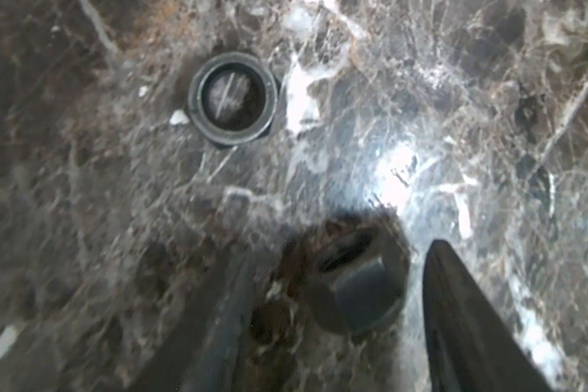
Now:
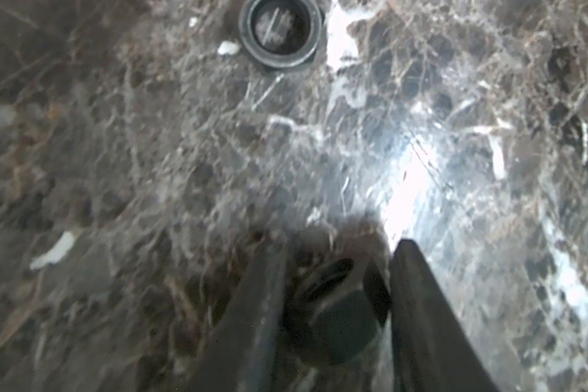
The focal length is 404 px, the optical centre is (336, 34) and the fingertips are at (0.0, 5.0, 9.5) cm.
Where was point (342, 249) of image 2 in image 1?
[303, 323]
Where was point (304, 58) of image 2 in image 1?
[258, 133]
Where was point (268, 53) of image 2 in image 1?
[220, 129]
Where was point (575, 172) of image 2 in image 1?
[541, 225]
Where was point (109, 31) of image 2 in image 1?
[52, 106]
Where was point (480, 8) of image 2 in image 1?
[445, 60]
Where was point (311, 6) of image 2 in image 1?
[265, 76]
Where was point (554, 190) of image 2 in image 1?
[520, 246]
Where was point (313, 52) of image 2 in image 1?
[268, 124]
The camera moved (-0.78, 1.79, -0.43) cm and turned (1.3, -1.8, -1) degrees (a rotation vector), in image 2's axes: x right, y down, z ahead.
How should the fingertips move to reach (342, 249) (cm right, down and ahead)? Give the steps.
Same point in image 1: (303, 323)
Lens distortion: small
Corrected for the turn = (303, 323) rotated by (-1.3, 1.8, 1) degrees = (310, 336)
Disparity in y = 336 - 249 = 87 px
Pixels from centre = 336 - 34 = 302 px
Depth = (focal length · move down - pixels from centre · move ahead) / disparity = (404 · 1.79 - 302 · (-0.43)) / 87 = (723.16 - (-129.86)) / 87 = 853.02 / 87 = 9.8 cm
Right of the camera ≈ 0.1 cm
Down from the camera ≈ 4.9 cm
Offset = (right, down, depth) - fingertips = (0.1, 4.9, 9.8) - (0.0, 5.0, 9.5) = (0.1, -0.1, 0.3) cm
Between the fingers? yes
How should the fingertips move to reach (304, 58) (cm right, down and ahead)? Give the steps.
Same point in image 1: (258, 133)
Lens distortion: small
Corrected for the turn = (258, 133) rotated by (-1.3, 1.8, 1) degrees = (269, 141)
Disparity in y = 141 - 58 = 83 px
Pixels from centre = 141 - 34 = 107 px
Depth = (focal length · move down - pixels from centre · move ahead) / disparity = (404 · 1.79 - 107 · (-0.43)) / 83 = (723.16 - (-46.01)) / 83 = 769.17 / 83 = 9.3 cm
Right of the camera = (x - centre x) · depth / focal length = (304 - 336) · 9.3 / 404 = -0.7 cm
Down from the camera = (y - centre y) · depth / focal length = (58 - 34) · 9.3 / 404 = 0.6 cm
Offset = (right, down, depth) - fingertips = (-0.7, 0.6, 9.3) - (0.0, 5.0, 9.5) = (-0.7, -4.4, -0.2) cm
Between the fingers? no
